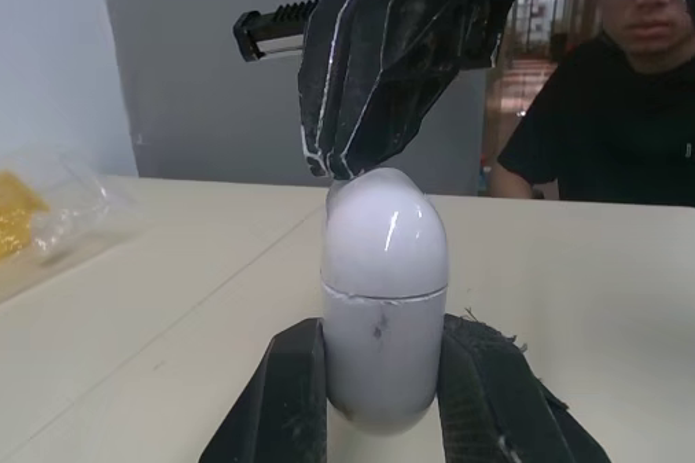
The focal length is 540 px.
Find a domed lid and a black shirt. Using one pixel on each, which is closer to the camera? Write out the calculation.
Domed lid: at (383, 238), depth ≈ 7.8 cm
Black shirt: at (621, 135), depth ≈ 84.4 cm
Compare the depths: 7.8 < 84.4
Closer: domed lid
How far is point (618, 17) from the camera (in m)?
0.75
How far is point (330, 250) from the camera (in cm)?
8.4
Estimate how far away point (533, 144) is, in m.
0.89
